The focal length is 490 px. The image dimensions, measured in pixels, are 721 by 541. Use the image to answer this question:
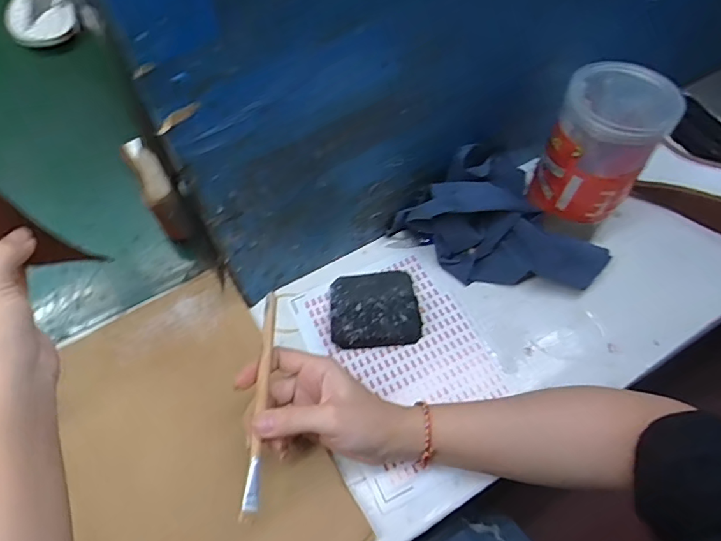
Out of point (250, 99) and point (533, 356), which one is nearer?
point (250, 99)

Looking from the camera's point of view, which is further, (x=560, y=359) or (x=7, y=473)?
(x=560, y=359)

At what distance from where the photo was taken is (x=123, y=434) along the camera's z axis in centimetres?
40.6

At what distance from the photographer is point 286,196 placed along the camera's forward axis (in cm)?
38.7

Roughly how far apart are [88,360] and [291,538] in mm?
237

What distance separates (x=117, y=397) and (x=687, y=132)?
0.679 metres

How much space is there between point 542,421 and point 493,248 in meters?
0.172

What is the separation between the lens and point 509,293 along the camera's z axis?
1.577 feet

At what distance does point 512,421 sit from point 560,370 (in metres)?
0.100

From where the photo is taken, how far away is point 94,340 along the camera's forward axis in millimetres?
454

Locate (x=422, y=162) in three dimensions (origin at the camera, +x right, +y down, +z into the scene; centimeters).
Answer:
(5.7, -10.0, 45.7)

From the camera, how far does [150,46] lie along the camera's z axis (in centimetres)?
24.2

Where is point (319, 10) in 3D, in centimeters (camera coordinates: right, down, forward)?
(-2.3, -14.8, 28.0)

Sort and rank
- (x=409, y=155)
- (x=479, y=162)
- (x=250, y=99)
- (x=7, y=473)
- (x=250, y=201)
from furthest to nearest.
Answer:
(x=479, y=162) → (x=409, y=155) → (x=250, y=201) → (x=250, y=99) → (x=7, y=473)

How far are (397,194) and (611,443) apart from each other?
0.271m

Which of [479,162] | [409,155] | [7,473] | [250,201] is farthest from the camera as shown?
[479,162]

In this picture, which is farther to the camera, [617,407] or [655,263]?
[655,263]

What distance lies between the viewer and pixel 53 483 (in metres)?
0.265

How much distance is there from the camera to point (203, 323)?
46.4 cm

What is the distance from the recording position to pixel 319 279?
0.498 metres

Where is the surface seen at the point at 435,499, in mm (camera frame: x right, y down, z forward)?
(60, 183, 393)

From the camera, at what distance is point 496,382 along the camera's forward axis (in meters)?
0.442

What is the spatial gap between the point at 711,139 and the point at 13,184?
92.6 cm
